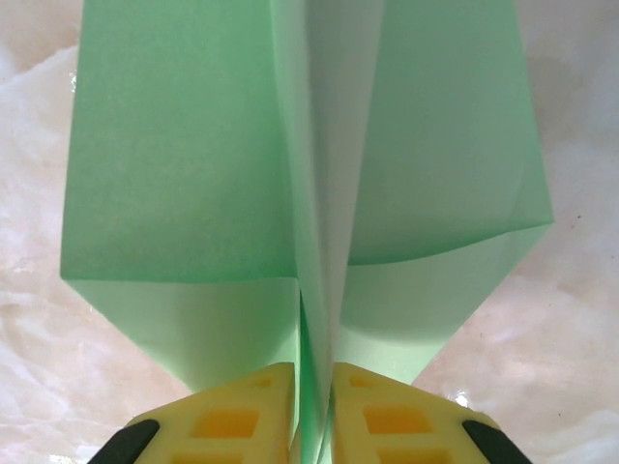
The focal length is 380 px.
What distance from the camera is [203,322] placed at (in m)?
0.094

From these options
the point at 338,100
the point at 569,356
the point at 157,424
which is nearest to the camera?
the point at 157,424

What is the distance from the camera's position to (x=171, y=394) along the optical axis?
12.6cm

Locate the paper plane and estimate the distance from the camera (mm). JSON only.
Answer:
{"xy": [194, 174], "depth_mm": 87}

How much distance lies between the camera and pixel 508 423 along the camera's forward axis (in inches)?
4.69

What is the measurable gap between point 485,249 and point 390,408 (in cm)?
4.6

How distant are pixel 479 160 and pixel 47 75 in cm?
10.2

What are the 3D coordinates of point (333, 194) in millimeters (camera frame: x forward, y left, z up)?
(91, -6, 10)

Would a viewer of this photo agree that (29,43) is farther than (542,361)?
No

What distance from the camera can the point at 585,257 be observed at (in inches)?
3.72

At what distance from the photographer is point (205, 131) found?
0.085 metres

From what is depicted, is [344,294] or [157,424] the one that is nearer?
[157,424]

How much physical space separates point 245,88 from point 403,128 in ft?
0.119

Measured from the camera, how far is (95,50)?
0.267ft

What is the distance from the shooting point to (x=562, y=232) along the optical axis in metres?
0.092

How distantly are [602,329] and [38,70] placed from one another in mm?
157

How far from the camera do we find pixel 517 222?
9.1 centimetres

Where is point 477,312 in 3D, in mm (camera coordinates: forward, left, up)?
(104, -46, -21)
